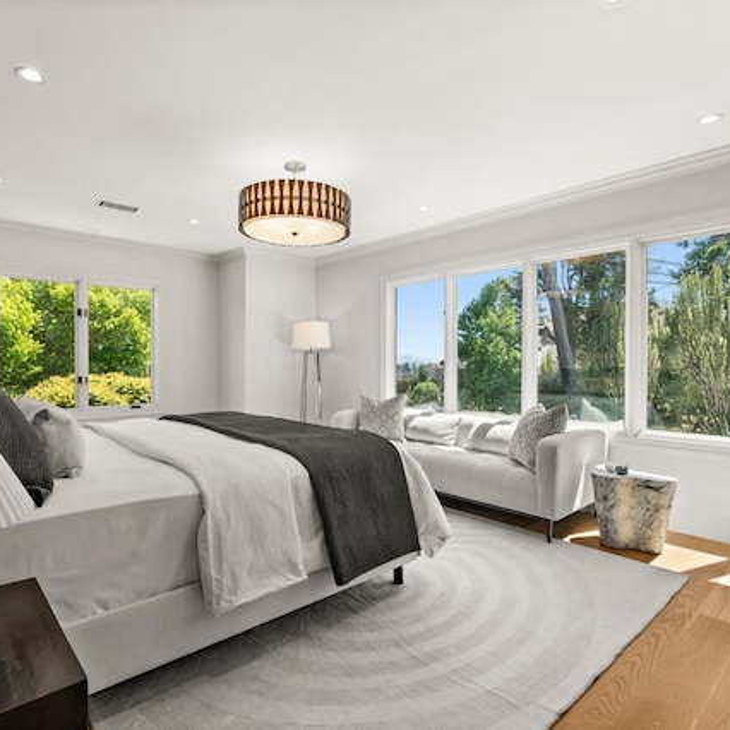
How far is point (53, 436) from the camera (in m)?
1.94
